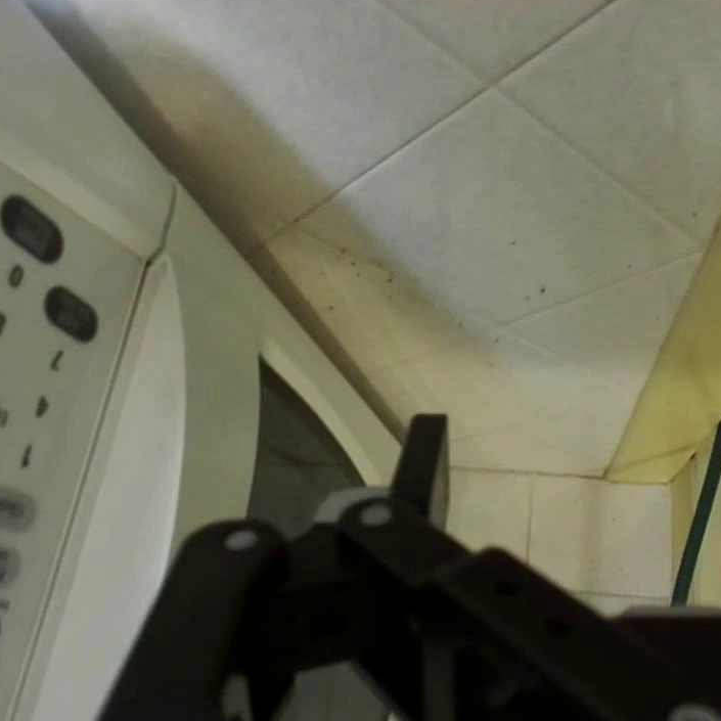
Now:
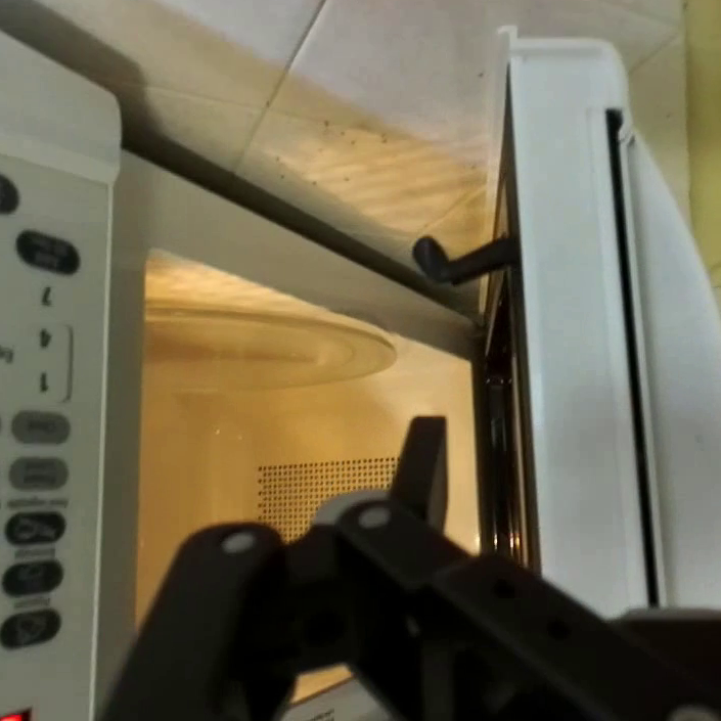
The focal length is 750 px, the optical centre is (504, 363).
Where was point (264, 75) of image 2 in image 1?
[309, 192]
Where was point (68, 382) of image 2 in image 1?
[49, 462]
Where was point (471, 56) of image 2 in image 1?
[514, 225]
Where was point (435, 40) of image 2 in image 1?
[489, 203]
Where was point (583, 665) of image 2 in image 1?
on the gripper
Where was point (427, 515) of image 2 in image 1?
on the gripper
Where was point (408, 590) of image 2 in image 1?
on the gripper
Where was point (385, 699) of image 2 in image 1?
on the gripper
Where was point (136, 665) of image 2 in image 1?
on the gripper
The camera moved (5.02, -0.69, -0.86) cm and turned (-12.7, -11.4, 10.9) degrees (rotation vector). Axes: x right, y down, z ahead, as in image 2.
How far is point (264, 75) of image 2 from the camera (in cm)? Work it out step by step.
Same point in image 1: (309, 192)
Lens distortion: small
With the camera's turn undone = (309, 192) rotated by (12.7, 11.4, -10.9) degrees = (408, 44)
Parallax in x = 408 - 264 = 144 px
Pixels from centre = 408 - 504 = -96 px
Depth = (focal length · move right - pixels from centre · move ahead) / parallax = (750 · 5.02 - (-96) · (-0.86)) / 144 = (3765 - 82.56) / 144 = 3682.44 / 144 = 25.6 cm
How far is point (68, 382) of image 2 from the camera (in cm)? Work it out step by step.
Same point in image 1: (49, 462)
Lens distortion: small
With the camera's turn undone = (49, 462) rotated by (12.7, 11.4, -10.9) degrees = (246, 357)
Parallax in x = 246 - 68 = 178 px
Pixels from centre = 246 - 504 = -258 px
Depth = (focal length · move right - pixels from centre · move ahead) / parallax = (750 · 5.02 - (-258) · (-0.86)) / 178 = (3765 - 221.88) / 178 = 3543.12 / 178 = 19.9 cm
